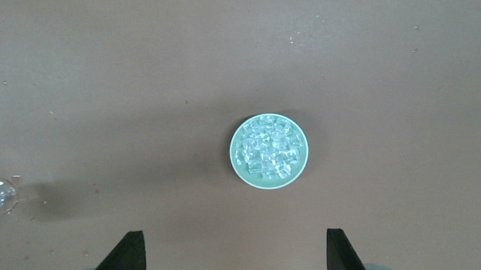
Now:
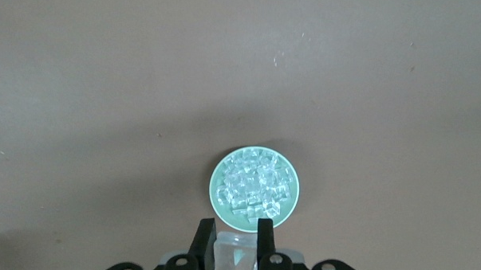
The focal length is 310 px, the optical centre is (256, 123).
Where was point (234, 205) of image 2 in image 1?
[250, 166]
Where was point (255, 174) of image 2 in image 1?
[269, 139]
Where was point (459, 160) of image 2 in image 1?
[454, 135]
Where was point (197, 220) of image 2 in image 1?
[217, 176]
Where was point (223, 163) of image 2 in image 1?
[242, 128]
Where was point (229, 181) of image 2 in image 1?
[247, 144]
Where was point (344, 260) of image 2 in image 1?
[345, 220]
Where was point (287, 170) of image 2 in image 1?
[298, 137]
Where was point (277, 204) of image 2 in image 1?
[288, 166]
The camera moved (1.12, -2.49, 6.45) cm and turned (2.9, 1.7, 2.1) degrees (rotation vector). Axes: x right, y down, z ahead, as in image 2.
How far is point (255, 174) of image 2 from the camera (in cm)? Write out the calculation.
Match in image 1: (269, 139)
Lens distortion: small
With the camera's turn undone = (269, 139) rotated by (-2.9, -1.7, -2.1) degrees = (261, 154)
Parallax in y = 154 - 174 = -20 px
Pixels from centre = 154 - 123 = 31 px
Depth = (focal length * move down - pixels from centre * move ahead) / parallax = (310 * (-2.49) - 31 * 6.45) / (-20) = (-771.9 - 199.95) / (-20) = -971.85 / (-20) = 48.6 cm
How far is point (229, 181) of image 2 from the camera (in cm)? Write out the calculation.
Match in image 1: (247, 144)
Lens distortion: small
With the camera's turn undone = (247, 144) rotated by (-2.9, -1.7, -2.1) degrees = (239, 160)
Parallax in y = 160 - 181 = -21 px
Pixels from centre = 160 - 123 = 37 px
Depth = (focal length * move down - pixels from centre * move ahead) / parallax = (310 * (-2.49) - 37 * 6.45) / (-21) = (-771.9 - 238.65) / (-21) = -1010.55 / (-21) = 48.1 cm
